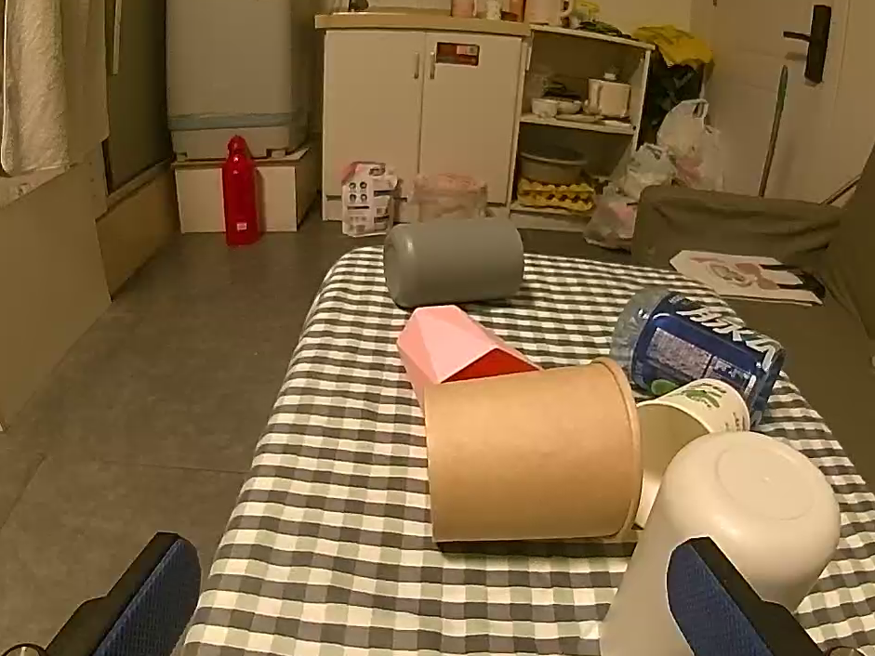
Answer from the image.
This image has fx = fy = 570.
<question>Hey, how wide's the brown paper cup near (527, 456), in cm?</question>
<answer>roughly 8.5cm</answer>
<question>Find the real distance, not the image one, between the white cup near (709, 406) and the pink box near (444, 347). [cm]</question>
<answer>roughly 14.4cm</answer>
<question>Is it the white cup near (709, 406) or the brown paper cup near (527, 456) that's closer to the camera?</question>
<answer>the brown paper cup</answer>
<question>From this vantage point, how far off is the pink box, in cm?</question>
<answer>roughly 31.4cm</answer>
